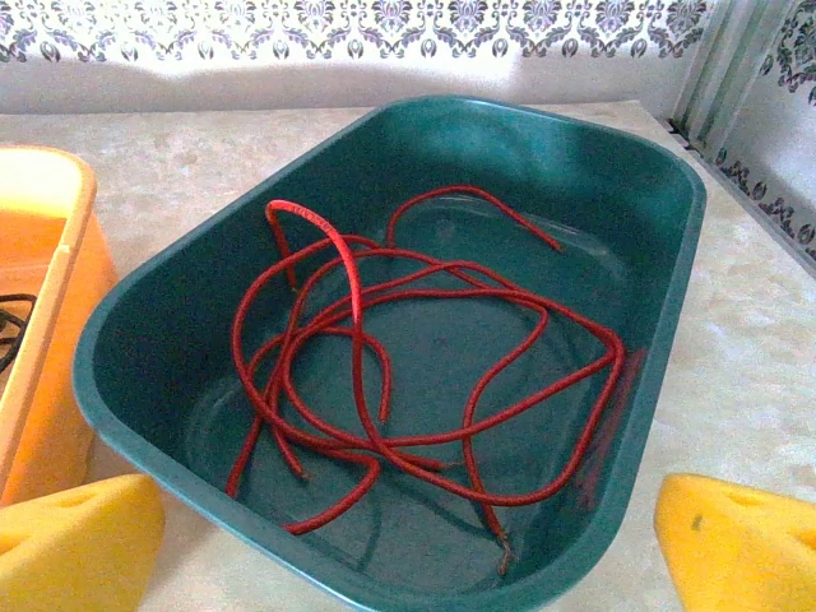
Say whether the teal tray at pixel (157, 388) is less than 20 cm from the pincer tips. Format: JSON

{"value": true}

